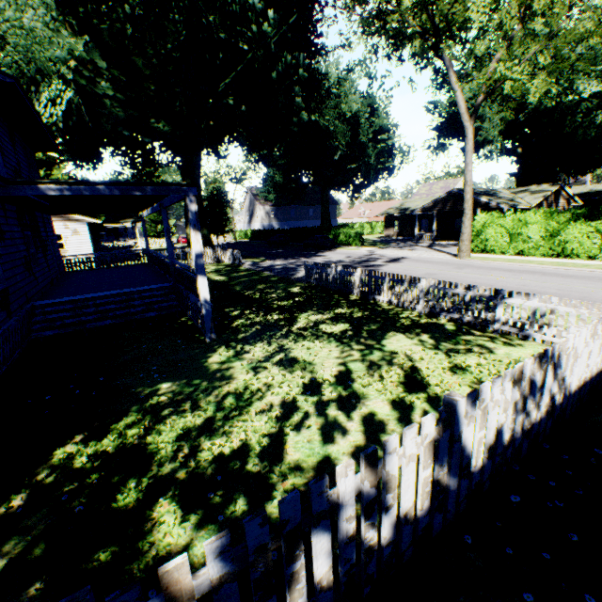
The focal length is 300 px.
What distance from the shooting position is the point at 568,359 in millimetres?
4387

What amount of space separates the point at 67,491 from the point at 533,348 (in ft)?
32.0

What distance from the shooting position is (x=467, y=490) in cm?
342

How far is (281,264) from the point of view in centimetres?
2464

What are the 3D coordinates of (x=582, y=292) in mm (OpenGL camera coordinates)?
(11399, 362, -12180)

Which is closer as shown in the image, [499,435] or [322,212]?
[499,435]

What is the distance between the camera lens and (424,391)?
593 centimetres

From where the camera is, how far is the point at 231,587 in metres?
1.88

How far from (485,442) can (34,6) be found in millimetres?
30028

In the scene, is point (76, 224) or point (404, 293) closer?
point (404, 293)

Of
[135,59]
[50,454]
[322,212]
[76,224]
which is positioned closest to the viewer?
[50,454]

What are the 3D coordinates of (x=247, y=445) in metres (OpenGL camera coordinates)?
(-0.85, -2.30, -4.79)

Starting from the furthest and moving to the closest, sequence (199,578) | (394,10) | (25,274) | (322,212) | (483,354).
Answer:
(322,212) > (394,10) > (25,274) > (483,354) > (199,578)

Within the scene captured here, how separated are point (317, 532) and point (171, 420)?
4116mm

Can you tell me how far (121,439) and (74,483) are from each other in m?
0.88

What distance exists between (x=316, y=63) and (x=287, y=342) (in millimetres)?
27444

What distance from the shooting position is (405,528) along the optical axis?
2867 millimetres

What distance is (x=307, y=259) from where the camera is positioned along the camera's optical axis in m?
27.5

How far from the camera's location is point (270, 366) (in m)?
7.39

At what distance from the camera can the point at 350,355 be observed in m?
7.76

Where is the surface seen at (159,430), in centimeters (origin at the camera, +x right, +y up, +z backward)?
(-248, -226, -527)

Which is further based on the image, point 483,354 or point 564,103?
point 564,103

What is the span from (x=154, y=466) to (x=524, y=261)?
22.6 m
